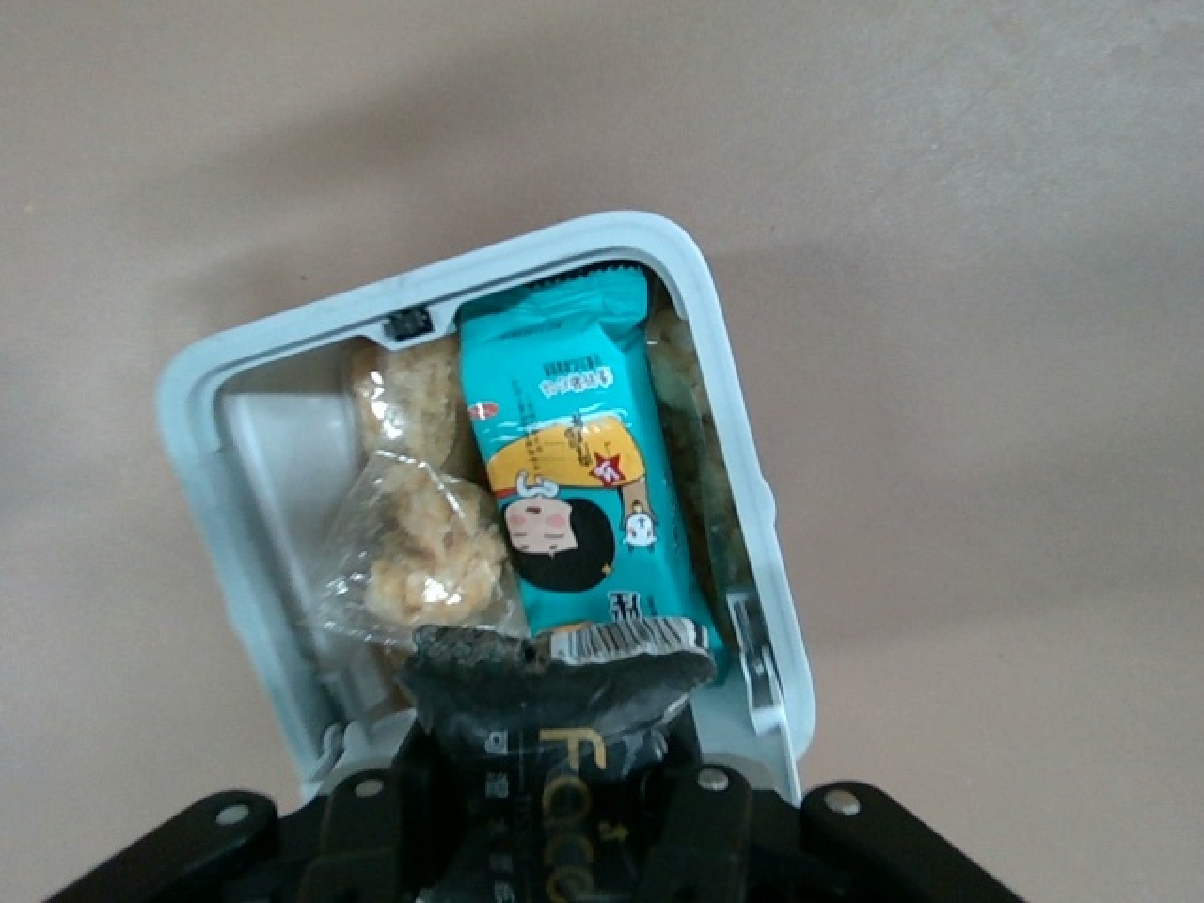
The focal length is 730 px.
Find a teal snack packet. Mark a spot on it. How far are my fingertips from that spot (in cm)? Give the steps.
Where the fingertips would meet: at (558, 719), depth ≈ 16.4 cm
Teal snack packet: at (554, 358), depth ≈ 18.5 cm
Ahead = object depth - fingertip depth = 18.5 - 16.4 = 2.1 cm
Right of the fingertips ≈ -0.2 cm
Down from the fingertips ≈ -8.4 cm
Total distance = sqrt(ahead^2 + right^2 + down^2) = sqrt(2.1^2 + (-0.2)^2 + (-8.4)^2) = 8.7 cm
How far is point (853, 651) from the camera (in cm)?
30.3
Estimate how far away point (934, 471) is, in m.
0.285
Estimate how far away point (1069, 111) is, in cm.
25.5
